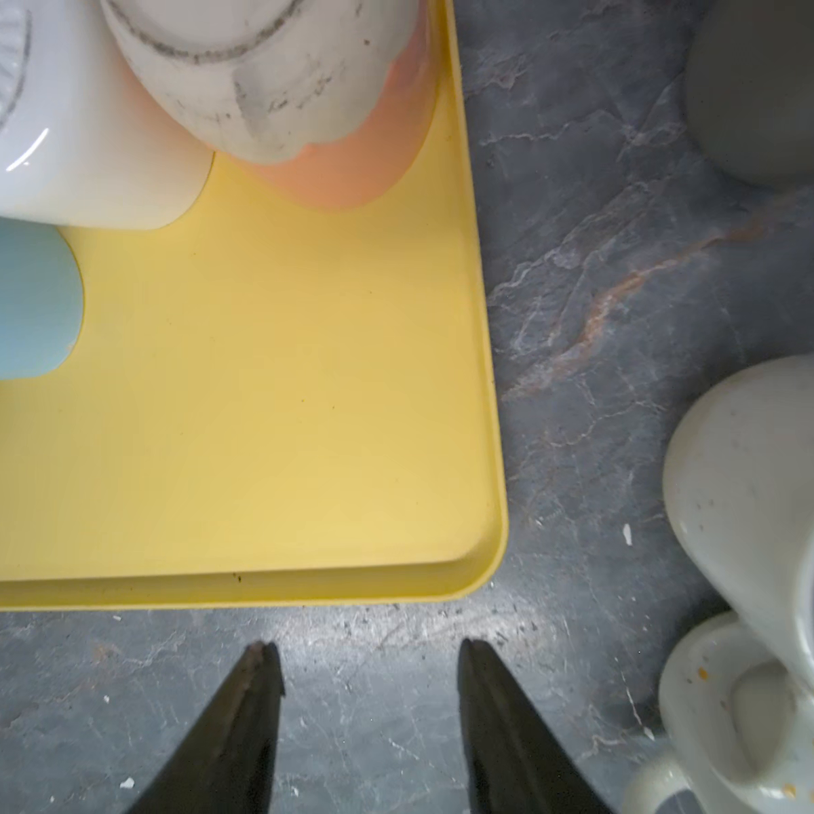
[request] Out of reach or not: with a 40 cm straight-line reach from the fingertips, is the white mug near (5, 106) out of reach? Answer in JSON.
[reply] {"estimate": false}
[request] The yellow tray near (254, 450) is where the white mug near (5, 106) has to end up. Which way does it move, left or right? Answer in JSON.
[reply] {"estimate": "right"}
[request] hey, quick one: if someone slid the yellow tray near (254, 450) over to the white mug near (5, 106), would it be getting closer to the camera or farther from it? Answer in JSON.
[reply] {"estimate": "closer"}
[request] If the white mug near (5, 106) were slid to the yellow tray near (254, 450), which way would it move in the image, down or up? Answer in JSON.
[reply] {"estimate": "down"}
